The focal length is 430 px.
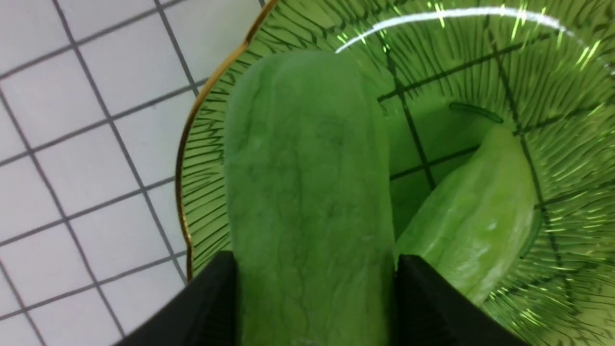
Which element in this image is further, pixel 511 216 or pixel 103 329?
pixel 103 329

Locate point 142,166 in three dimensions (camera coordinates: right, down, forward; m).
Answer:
(-0.089, -0.006, 0.231)

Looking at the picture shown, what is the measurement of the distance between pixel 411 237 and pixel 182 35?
0.15 meters

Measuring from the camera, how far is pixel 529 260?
226mm

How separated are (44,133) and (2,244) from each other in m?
0.07

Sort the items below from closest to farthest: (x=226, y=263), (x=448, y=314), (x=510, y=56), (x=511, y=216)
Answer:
(x=448, y=314), (x=226, y=263), (x=511, y=216), (x=510, y=56)

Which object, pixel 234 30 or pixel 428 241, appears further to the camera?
pixel 234 30

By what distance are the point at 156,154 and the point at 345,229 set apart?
0.523ft

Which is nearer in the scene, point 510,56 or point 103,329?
point 510,56

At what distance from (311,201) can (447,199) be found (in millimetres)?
102

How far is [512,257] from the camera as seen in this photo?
186 mm

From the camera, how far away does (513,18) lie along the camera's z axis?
0.640 feet

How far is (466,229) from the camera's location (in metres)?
0.18

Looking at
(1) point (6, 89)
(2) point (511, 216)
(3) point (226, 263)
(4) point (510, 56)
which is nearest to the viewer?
(3) point (226, 263)

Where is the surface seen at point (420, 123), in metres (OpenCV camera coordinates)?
(0.055, -0.027, 0.216)

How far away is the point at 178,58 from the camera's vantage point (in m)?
0.22

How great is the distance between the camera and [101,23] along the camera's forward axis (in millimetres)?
219

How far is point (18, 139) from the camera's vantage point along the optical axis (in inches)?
9.12

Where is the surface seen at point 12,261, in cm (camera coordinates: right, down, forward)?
(-16.7, 4.7, 24.5)

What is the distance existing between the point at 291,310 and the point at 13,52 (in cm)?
21.7

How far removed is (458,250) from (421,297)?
3.71 inches

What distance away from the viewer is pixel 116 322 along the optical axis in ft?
0.81

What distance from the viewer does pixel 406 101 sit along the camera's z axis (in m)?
0.21
